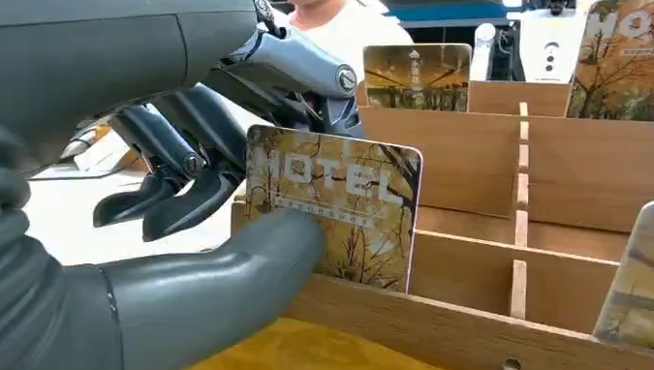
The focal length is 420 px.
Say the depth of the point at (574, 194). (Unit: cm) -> It's 19 cm away.
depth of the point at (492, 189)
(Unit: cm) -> Maybe 20 cm.
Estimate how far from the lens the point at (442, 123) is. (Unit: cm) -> I'd estimate 21 cm.
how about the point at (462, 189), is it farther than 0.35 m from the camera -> no
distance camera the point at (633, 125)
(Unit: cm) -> Close to 17 cm.
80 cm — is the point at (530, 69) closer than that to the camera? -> no
